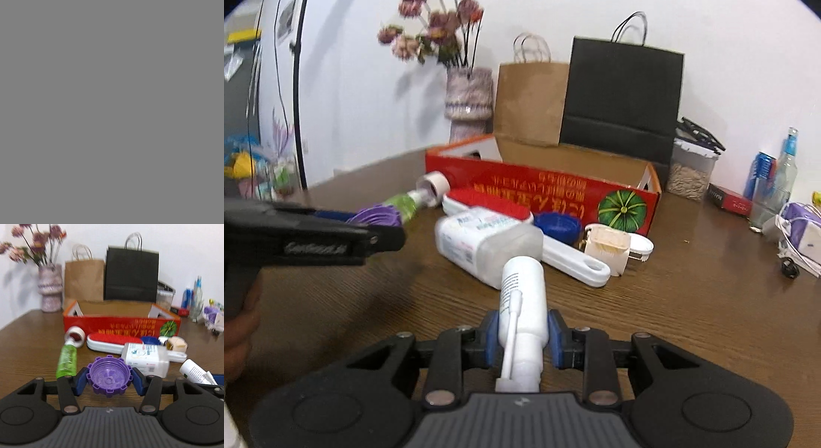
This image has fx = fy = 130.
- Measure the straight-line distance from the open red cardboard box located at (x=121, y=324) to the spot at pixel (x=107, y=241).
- Around 545 millimetres
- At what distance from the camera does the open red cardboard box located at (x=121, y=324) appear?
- Around 334 millimetres
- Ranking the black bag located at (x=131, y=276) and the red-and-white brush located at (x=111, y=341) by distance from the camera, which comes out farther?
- The black bag
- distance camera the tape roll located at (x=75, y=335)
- Around 307 millimetres
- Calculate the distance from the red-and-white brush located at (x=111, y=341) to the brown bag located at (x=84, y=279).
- Around 453 millimetres
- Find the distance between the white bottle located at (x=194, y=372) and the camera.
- Around 167 millimetres
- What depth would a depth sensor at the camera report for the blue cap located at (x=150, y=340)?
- Around 331 millimetres
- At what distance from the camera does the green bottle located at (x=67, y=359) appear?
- Around 219 millimetres
